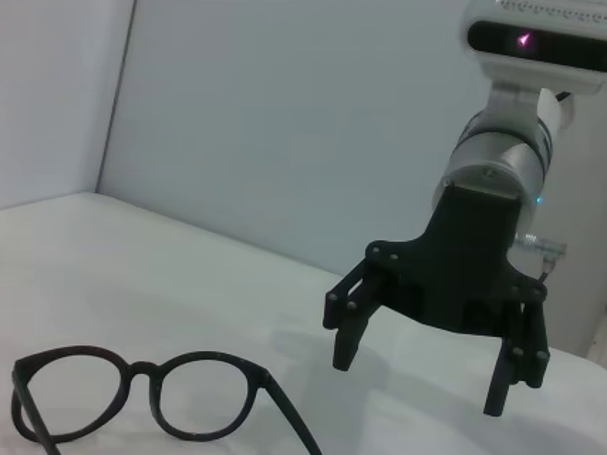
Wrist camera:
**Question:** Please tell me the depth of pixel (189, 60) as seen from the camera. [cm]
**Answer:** 92.5

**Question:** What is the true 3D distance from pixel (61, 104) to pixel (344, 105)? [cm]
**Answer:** 27.9

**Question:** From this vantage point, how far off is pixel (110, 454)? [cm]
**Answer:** 45.7

